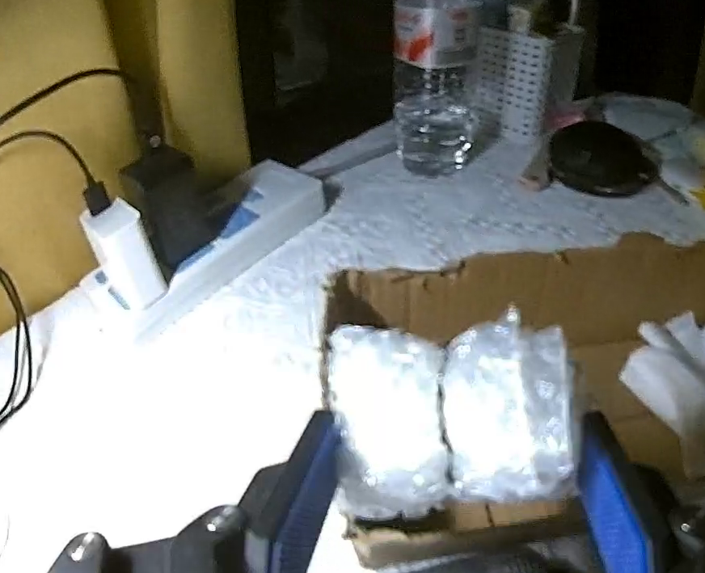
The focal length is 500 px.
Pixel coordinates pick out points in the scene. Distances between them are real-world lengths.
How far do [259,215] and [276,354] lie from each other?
0.111 metres

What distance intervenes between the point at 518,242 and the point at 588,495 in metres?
0.273

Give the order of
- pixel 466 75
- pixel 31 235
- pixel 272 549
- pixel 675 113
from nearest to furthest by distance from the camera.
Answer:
pixel 272 549 < pixel 31 235 < pixel 466 75 < pixel 675 113

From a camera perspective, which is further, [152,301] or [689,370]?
[152,301]

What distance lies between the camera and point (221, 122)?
0.342 metres

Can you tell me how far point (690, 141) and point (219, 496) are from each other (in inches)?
19.83

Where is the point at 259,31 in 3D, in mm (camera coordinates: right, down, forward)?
(-89, -216, 382)

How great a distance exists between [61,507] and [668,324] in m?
0.369

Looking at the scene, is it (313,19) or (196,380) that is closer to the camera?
(196,380)

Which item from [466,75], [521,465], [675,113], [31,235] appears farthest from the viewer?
[675,113]

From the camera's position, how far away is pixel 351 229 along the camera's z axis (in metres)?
0.371

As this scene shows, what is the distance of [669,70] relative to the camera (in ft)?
2.325

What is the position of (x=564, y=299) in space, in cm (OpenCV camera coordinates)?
(11.2, 0.7, 24.6)

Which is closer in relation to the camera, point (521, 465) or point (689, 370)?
point (521, 465)

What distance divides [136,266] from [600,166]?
348 millimetres

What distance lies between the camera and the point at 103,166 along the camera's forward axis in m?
0.282

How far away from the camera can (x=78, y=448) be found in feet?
0.796

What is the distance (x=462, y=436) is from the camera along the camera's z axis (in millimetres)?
104

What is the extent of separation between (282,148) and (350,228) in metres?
0.155

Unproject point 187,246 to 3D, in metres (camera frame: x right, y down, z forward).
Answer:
(-0.109, -0.026, 0.314)

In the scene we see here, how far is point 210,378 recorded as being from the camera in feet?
0.907

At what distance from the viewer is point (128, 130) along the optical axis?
283 millimetres

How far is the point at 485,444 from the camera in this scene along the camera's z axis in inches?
3.99
